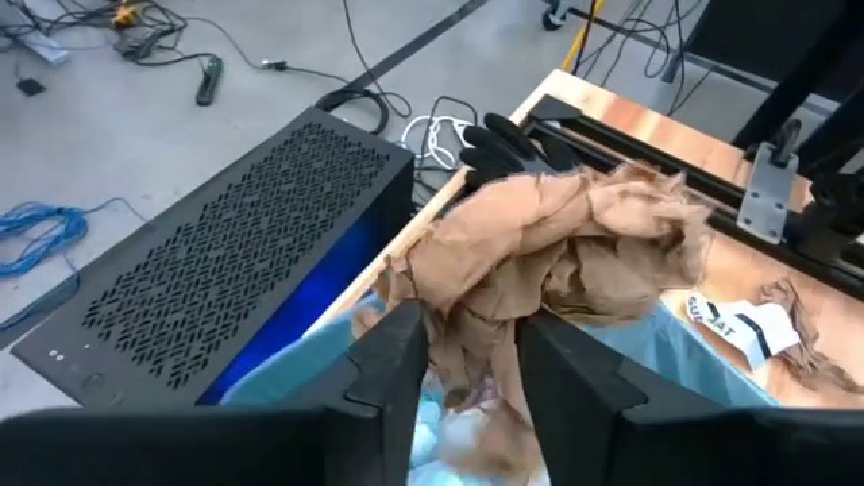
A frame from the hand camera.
How far does the crumpled brown paper wad at pixel (x=567, y=243) sit from the gripper fingertips? -> ~1.2 in
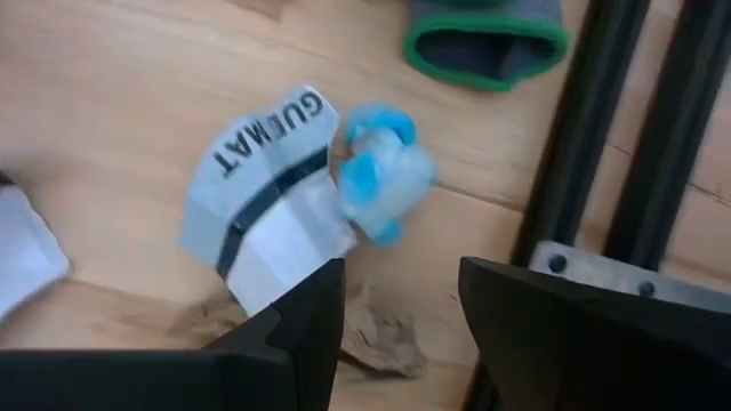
How far does the light-blue wad sit from the gripper fingertips? -> ~2.4 in
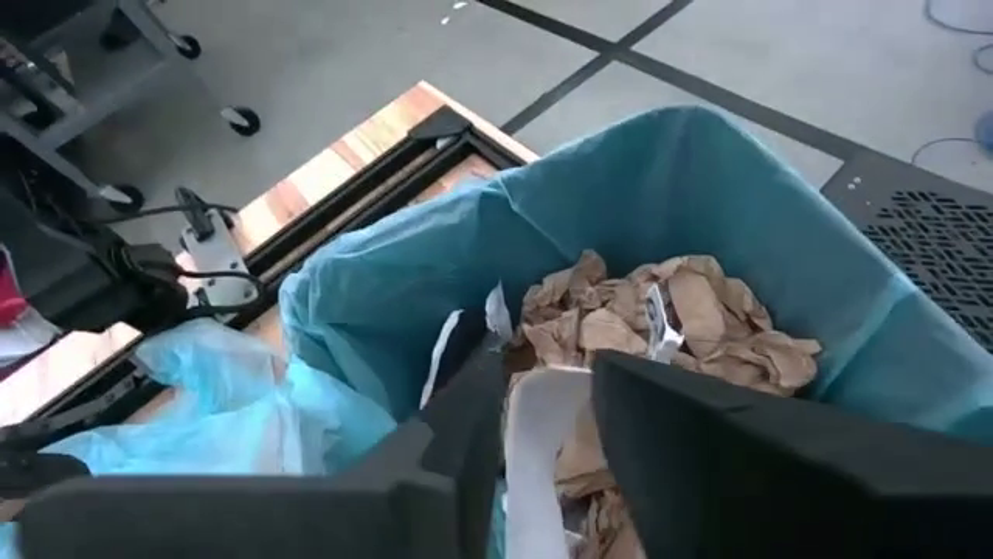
How far does the many brown wads at pixel (x=681, y=317) sit from the gripper fingertips? -> ~4.6 in
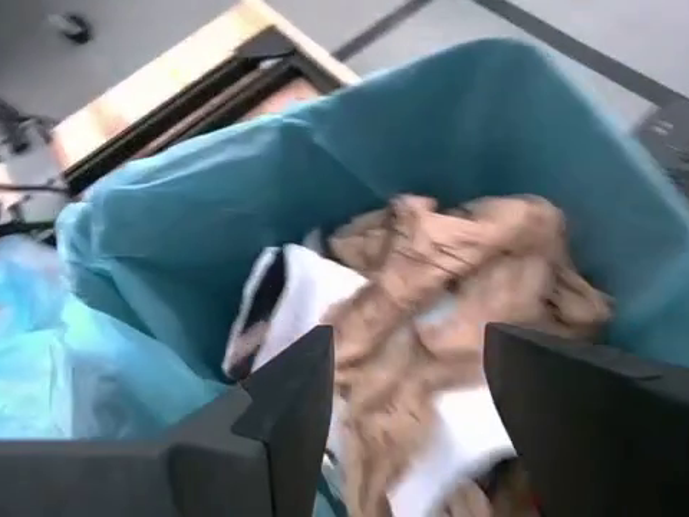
How far does the blue liner at pixel (x=132, y=273) sit from the gripper fingertips? -> ~5.1 in
